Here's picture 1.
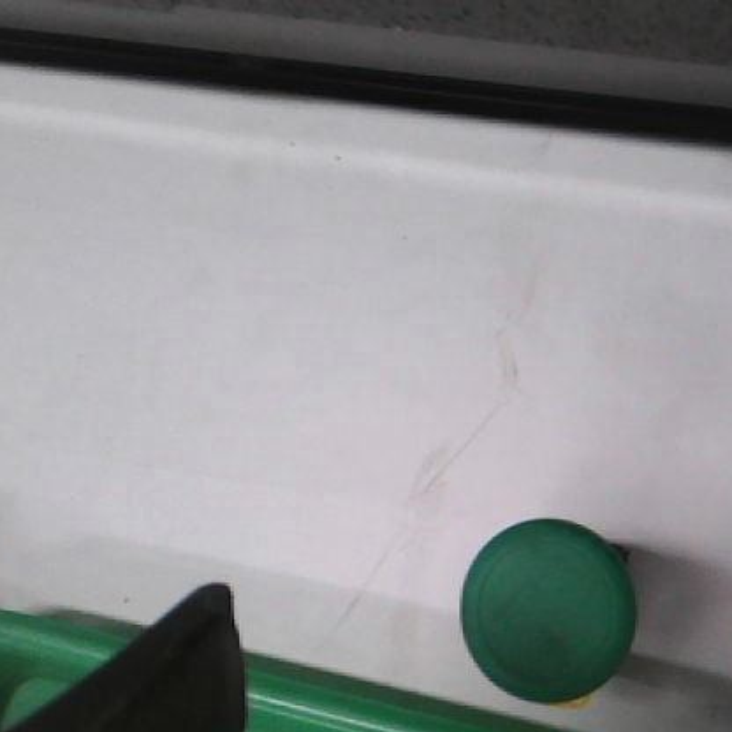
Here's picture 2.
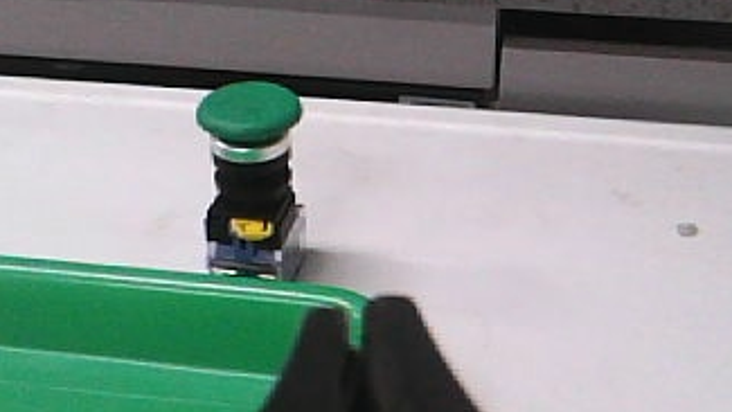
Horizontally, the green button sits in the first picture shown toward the right.
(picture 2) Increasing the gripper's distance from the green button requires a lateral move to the right.
